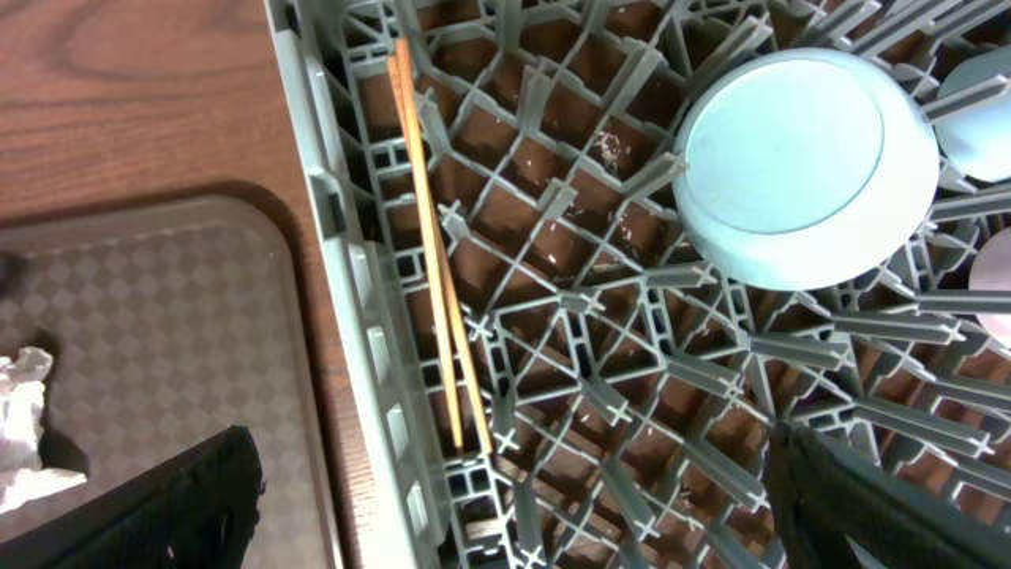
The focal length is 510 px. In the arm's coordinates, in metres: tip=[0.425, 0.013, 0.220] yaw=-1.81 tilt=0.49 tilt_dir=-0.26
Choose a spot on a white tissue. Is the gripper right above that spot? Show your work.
White tissue: at (29, 481)
Going straight down, the gripper lands at: (497, 362)
Offset right in the image ~ -0.275 m
Offset up in the image ~ -0.071 m
Image right, in the arm's axes = (cos(yaw), sin(yaw)) = (cos(-1.81), sin(-1.81)) = (-0.237, -0.972)
Image up, in the arm's axes = (-sin(yaw), cos(yaw)) = (0.972, -0.237)
Move = offset right * image right + offset up * image up = -0.275 * (-0.237, -0.972) + (-0.071) * (0.972, -0.237) = (-0.004, 0.284) m
New position = tip + move = (0.425, 0.013) + (-0.004, 0.284) = (0.421, 0.297) m
Length of the move = sqrt((-0.004)**2 + 0.284**2) = 0.284 m
Lined up (within 0.02 m)? 0.284 >= 0.02, so no
